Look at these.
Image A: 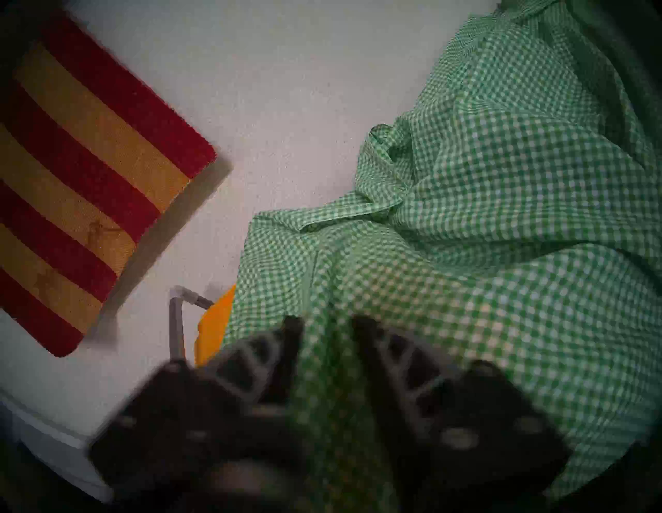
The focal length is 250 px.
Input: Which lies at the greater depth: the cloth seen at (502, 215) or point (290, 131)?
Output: point (290, 131)
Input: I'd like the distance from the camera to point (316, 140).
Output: 337 mm
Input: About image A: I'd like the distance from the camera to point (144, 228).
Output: 268 mm
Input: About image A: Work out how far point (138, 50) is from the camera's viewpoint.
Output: 209 mm
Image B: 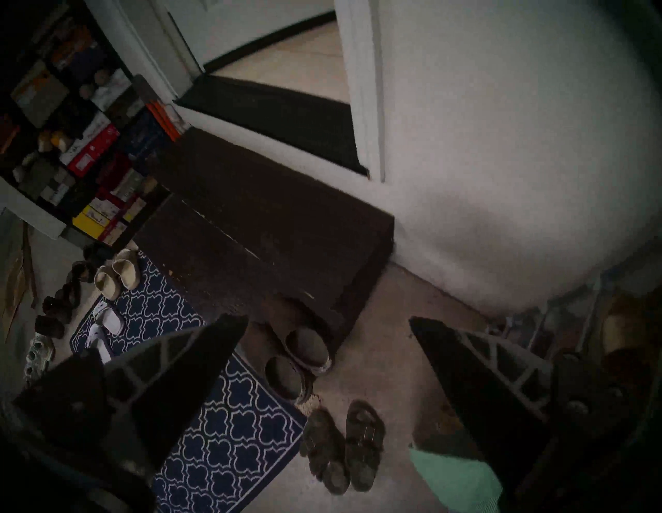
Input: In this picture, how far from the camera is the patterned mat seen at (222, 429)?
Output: 802 mm
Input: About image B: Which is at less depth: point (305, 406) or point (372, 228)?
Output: point (372, 228)
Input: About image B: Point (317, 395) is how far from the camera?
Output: 776 mm
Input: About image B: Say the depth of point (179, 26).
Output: 659 mm
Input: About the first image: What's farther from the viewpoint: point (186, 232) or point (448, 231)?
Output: point (186, 232)
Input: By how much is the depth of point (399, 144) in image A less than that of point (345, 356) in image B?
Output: 531 mm
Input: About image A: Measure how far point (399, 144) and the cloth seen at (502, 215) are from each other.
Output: 169 mm
